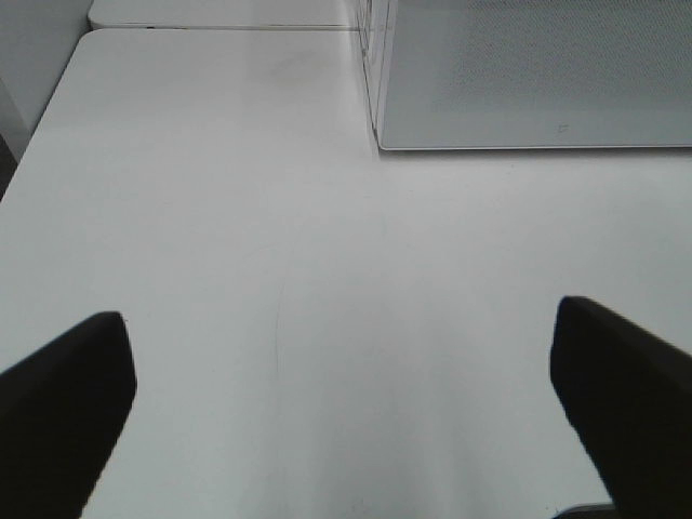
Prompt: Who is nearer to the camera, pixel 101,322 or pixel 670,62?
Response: Pixel 101,322

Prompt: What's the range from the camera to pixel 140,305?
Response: 42.7 cm

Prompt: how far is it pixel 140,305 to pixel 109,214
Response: 11.3 cm

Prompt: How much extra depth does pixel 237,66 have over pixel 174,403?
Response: 29.3 cm

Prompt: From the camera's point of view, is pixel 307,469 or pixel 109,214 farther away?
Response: Pixel 109,214

